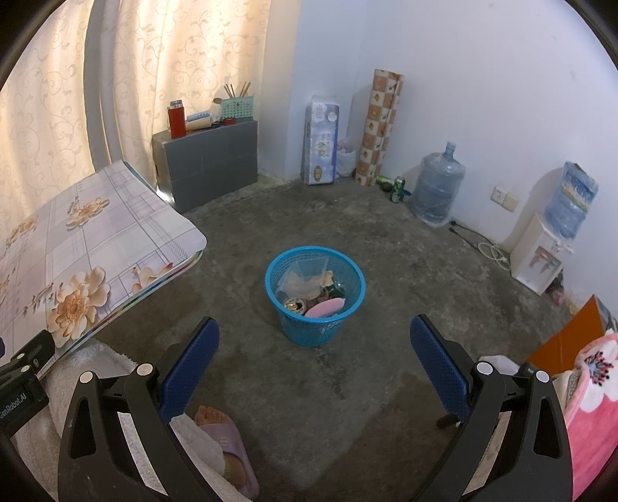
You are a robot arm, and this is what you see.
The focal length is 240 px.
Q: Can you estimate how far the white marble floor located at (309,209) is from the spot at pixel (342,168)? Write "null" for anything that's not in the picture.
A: null
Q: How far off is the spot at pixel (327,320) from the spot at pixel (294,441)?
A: 32.9 cm.
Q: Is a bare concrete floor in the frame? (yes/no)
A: Yes.
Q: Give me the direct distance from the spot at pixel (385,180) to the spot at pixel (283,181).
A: 66.7 cm.
